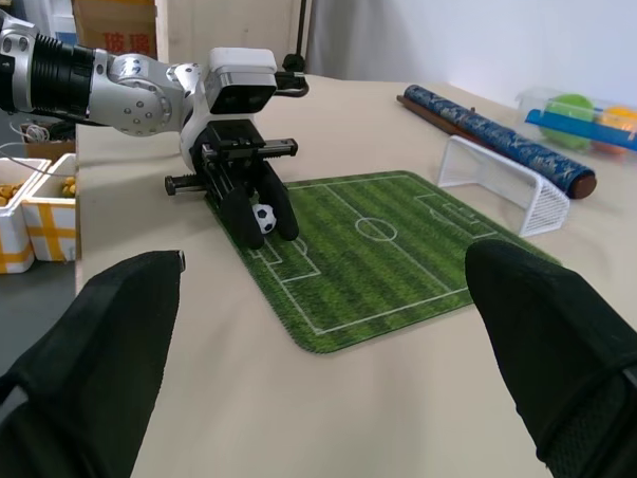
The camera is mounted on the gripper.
[INFO] camera depth of the point at [479, 302]: 9.6cm
[INFO] the point at [578, 298] camera range: 6.9cm
[INFO] the point at [197, 73] depth (from camera): 35.9cm
[INFO] the point at [450, 274] range from camera: 30.4cm
[INFO] the point at [186, 202] camera range: 34.7cm
